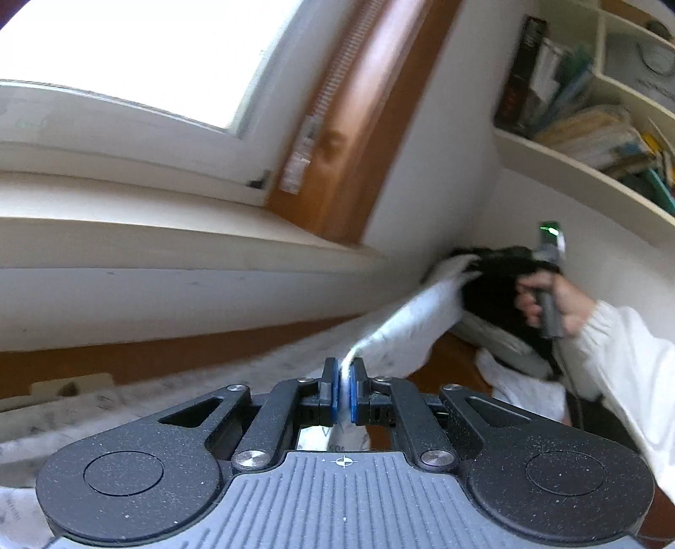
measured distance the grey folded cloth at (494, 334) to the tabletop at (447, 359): 15.6 centimeters
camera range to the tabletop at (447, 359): 49.4 centimeters
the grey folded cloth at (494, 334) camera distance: 57.9 centimeters
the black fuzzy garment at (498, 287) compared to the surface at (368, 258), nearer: the surface at (368, 258)
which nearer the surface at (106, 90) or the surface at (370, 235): the surface at (106, 90)
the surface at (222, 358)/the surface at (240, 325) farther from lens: the surface at (240, 325)
